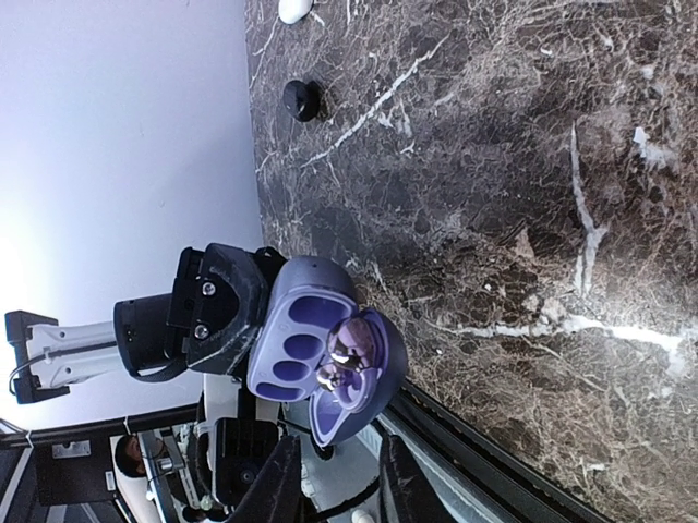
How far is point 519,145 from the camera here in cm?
15.7

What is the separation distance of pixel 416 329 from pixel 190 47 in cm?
69.2

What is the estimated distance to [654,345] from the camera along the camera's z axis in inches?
4.21

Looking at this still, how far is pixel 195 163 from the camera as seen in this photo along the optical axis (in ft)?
2.19

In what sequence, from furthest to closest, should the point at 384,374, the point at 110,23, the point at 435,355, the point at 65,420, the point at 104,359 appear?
the point at 65,420 → the point at 110,23 → the point at 104,359 → the point at 435,355 → the point at 384,374

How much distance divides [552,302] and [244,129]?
665 millimetres

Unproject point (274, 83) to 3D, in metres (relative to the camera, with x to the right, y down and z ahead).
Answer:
(-0.092, -0.257, 0.489)

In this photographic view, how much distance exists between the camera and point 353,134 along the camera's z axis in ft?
1.01

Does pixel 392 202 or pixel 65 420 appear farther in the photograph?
pixel 65 420

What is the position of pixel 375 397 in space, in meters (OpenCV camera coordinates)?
(0.011, 0.040, 0.106)

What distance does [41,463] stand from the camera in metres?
0.65

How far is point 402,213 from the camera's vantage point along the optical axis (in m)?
0.26

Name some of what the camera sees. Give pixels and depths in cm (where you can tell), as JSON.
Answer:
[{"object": "black case", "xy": [302, 99], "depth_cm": 35.2}, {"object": "white case", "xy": [293, 10]}]

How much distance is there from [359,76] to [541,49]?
0.569 feet

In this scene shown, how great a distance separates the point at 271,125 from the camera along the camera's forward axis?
1.761 ft

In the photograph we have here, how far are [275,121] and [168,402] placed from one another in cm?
61.4

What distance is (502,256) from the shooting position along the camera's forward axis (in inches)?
7.17

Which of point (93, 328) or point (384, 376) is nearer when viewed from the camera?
point (384, 376)
